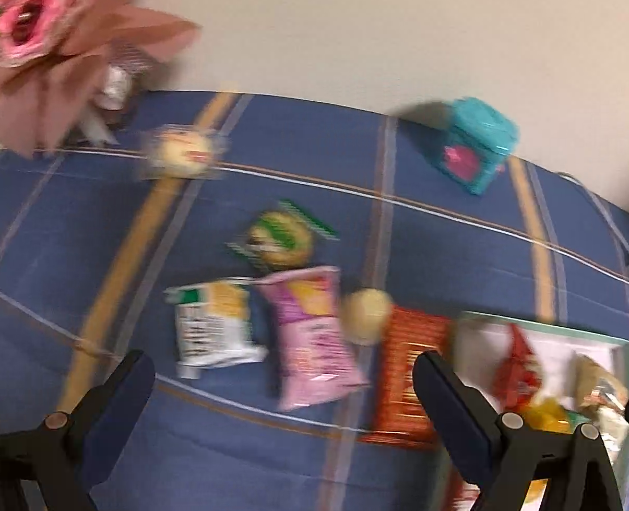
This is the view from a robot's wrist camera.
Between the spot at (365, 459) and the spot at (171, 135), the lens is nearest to the spot at (365, 459).
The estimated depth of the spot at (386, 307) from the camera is 0.237 m.
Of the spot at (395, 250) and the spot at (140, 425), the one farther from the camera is the spot at (395, 250).
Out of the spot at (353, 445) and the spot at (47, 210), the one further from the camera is the spot at (47, 210).
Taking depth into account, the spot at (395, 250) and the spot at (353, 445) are 0.178 m apart.
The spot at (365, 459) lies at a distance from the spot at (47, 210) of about 0.429 m.
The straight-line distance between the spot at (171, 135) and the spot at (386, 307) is 0.263 m.
